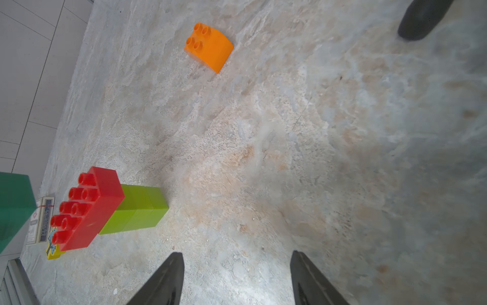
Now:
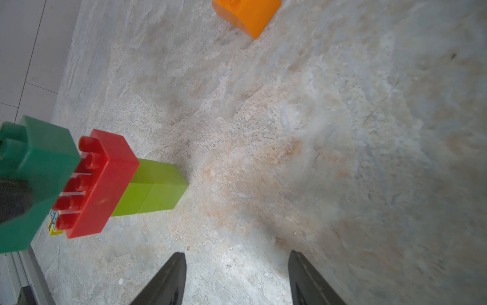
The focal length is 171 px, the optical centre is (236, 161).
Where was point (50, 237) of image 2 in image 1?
[47, 263]
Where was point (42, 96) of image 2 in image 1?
[43, 133]
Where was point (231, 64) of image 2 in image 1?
[202, 93]
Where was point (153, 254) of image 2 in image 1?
[144, 259]
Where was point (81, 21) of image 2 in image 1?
[79, 65]
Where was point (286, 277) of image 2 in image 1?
[250, 257]
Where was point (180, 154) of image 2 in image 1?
[164, 168]
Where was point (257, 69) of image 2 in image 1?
[220, 95]
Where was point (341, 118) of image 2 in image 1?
[279, 126]
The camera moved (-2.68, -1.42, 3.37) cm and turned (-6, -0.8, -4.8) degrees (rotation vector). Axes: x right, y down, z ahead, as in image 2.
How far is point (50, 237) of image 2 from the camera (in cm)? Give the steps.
Match in image 1: (47, 263)
Lens distortion: small, but non-square pixels can throw off triangulation
Depth by eye ≈ 33.3 cm
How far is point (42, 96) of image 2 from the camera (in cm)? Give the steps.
Match in image 1: (43, 133)
Lens distortion: small
Without the rotation = (43, 133) rotated by (6, 0.8, 4.8) degrees = (47, 98)
Disparity in x = 47 − 42 = 5 px, too small to triangulate
Depth by eye ≈ 43.9 cm
